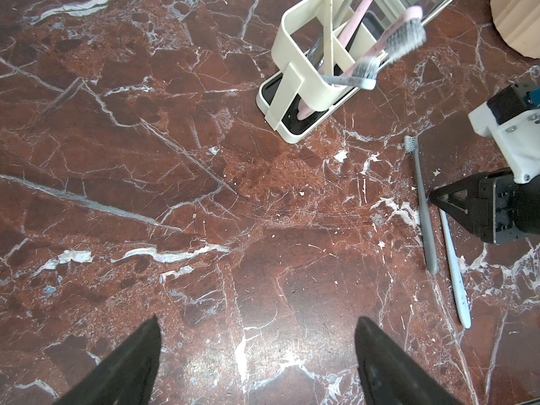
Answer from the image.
Q1. Work out whether, in its camera frame, the gripper shifts up or down to point straight at the grey toothbrush near [410, 141].
1. down
2. up
A1. 2.

Q2. Can you tell me the distance from the gripper's fingers to the white toothbrush near [455, 270]?
1. 35.9 centimeters
2. 58.8 centimeters
3. 22.0 centimeters
A2. 1.

Q3. Would the grey toothbrush near [410, 141] remain out ahead of the end effector after it moves 20 centimeters forward?
1. No
2. Yes
A3. 2.

Q4. The grey toothbrush near [410, 141] on the left side of the tool?
1. Yes
2. No
A4. 2.

